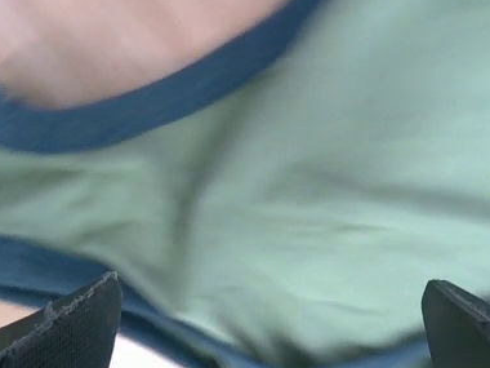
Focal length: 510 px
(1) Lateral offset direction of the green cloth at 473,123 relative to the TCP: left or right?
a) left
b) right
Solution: b
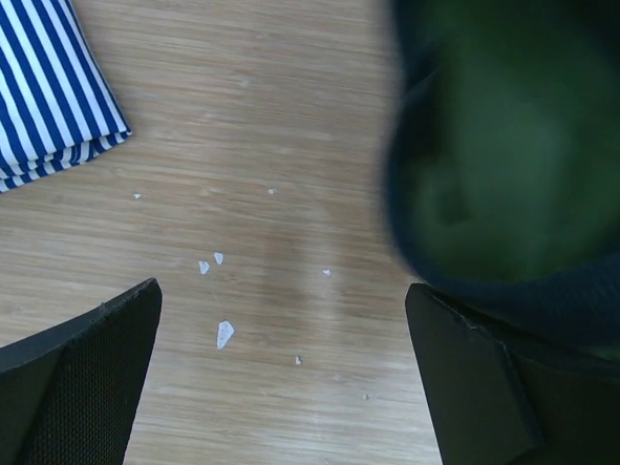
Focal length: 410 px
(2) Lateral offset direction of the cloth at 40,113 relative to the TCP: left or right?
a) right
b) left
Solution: b
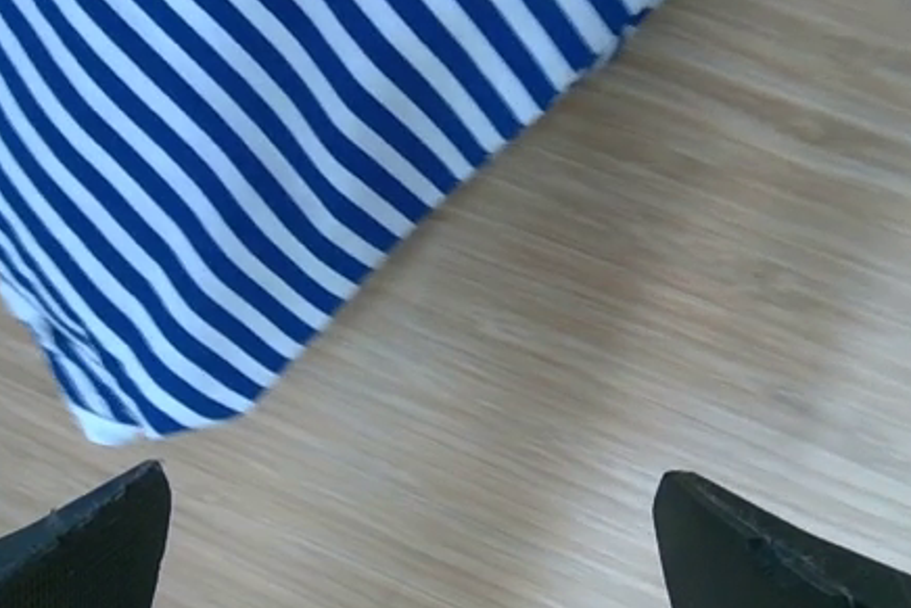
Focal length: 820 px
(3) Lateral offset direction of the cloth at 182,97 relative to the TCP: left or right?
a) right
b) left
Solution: b
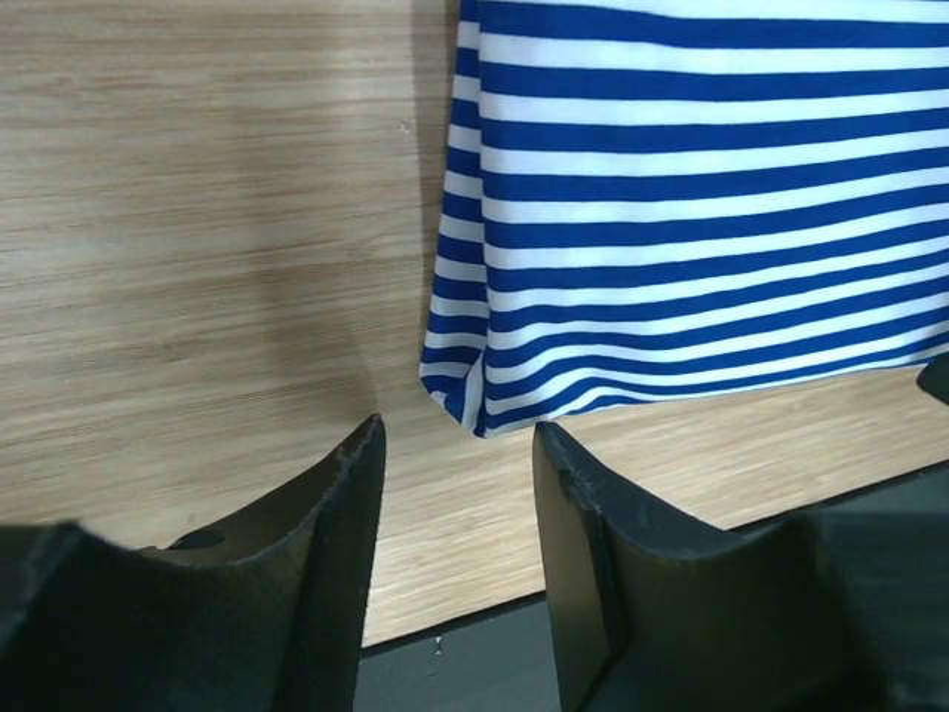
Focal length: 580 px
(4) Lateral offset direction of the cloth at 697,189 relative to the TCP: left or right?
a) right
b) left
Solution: a
